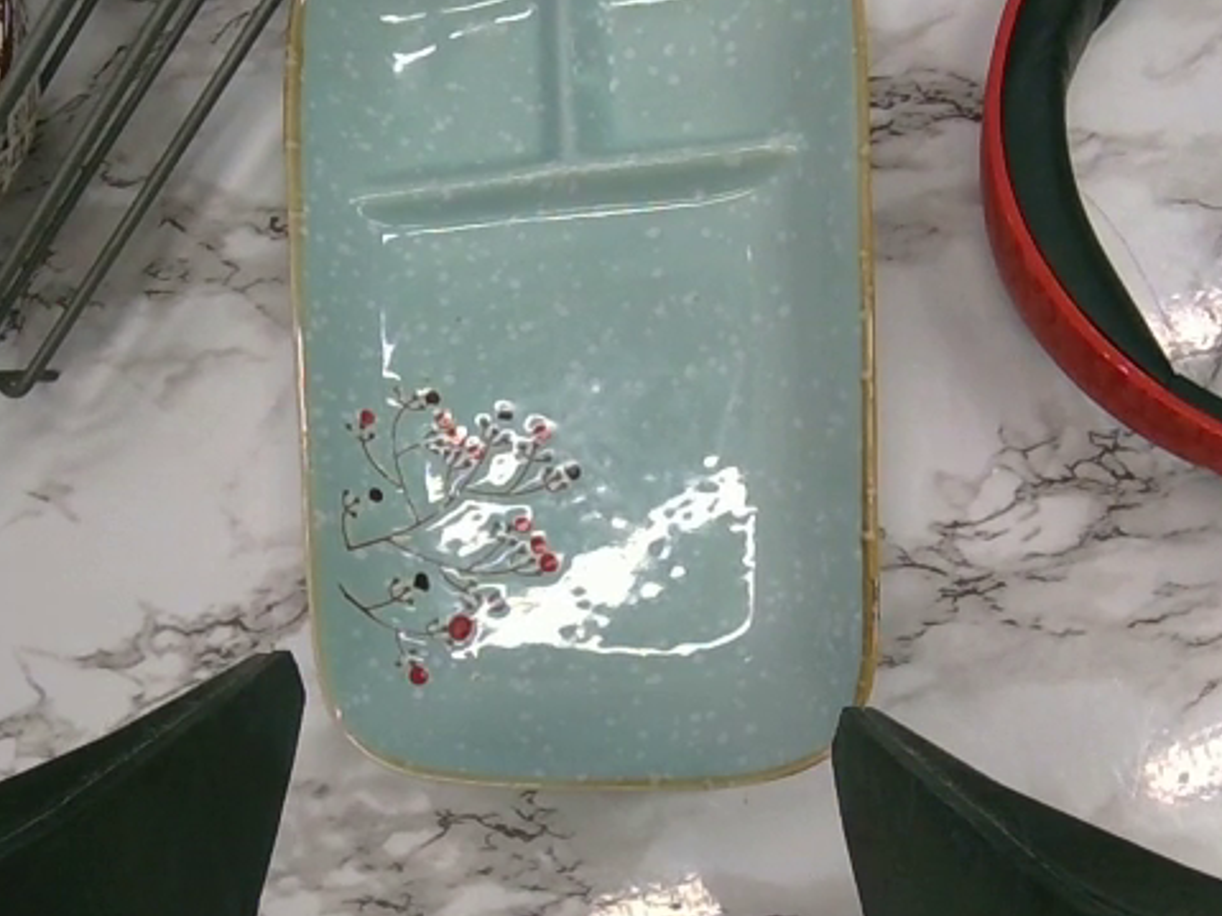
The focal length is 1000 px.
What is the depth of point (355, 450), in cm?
25.0
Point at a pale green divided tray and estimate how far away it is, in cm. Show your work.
Pixel: (582, 279)
Opposite edges: (301, 388), (867, 373)
Size in the image = √((867 − 301)² + (388 − 373)²) = 566 px
Physical size ≈ 13.4 cm
Depth = focal length × physical size / size in the image = 1000 × 13.4 / 566 = 23.7 cm
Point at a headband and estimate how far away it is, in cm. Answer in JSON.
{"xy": [1054, 266], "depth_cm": 20.0}
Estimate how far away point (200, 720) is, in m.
0.126
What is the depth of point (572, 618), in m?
0.251
